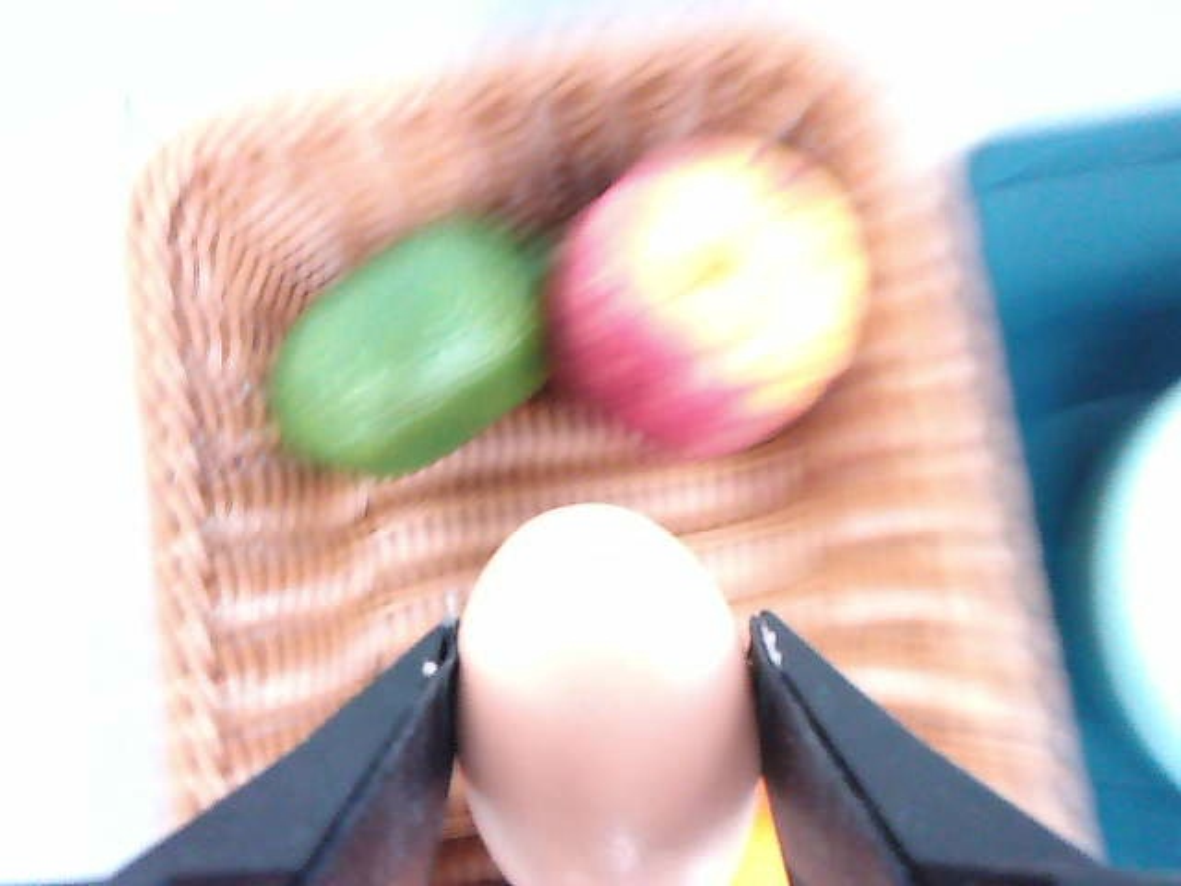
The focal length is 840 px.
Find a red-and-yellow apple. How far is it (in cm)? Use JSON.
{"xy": [711, 281], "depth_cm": 18.9}
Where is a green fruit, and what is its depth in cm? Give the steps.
Location: (419, 349)
Edges: (284, 443), (539, 266)
Apparent span = sqrt((539 - 284)^2 + (443 - 266)^2) = 310 px
Physical span ≈ 8.0 cm
Depth = focal length * physical span / apparent span = 840 * 8.0 / 310 = 21.7 cm
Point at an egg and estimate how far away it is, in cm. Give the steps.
Location: (609, 737)
Edges: (458, 694), (751, 694)
Apparent span = 751 - 458 = 293 px
Physical span ≈ 3.9 cm
Depth = focal length * physical span / apparent span = 840 * 3.9 / 293 = 11.2 cm
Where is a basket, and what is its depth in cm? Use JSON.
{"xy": [875, 525], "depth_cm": 20.9}
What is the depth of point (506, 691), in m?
0.107
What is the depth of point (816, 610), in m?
0.232
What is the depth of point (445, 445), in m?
0.227
